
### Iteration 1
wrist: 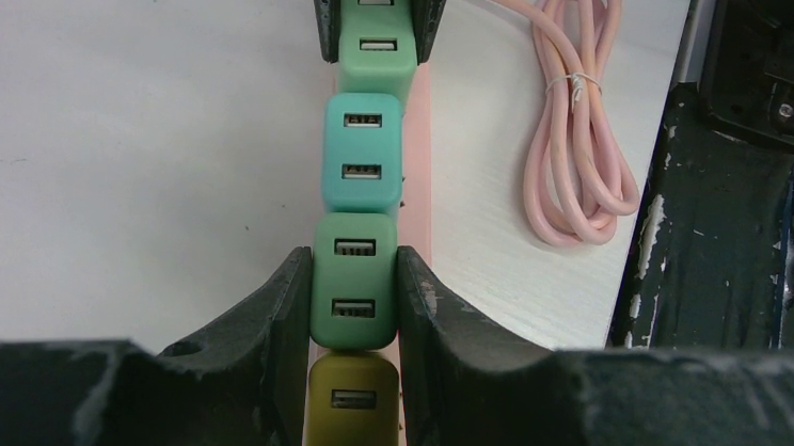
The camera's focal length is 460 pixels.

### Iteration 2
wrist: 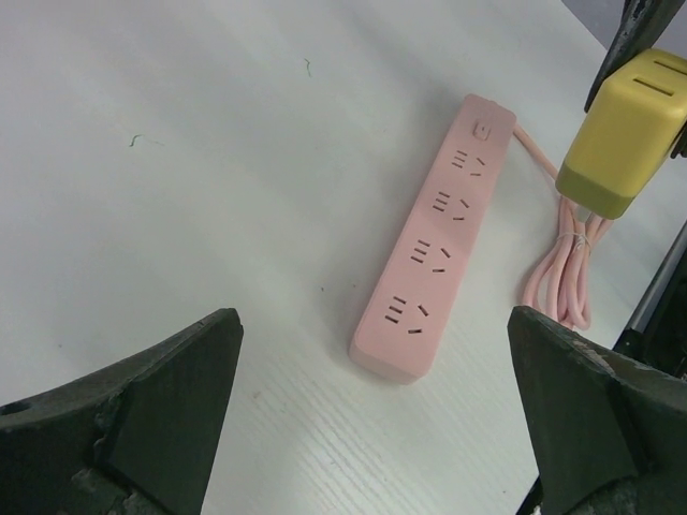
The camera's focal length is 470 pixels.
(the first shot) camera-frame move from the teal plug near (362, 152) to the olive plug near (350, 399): 0.3 cm left, 6.9 cm down and 2.4 cm back
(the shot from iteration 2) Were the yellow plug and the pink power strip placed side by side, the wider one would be the pink power strip.
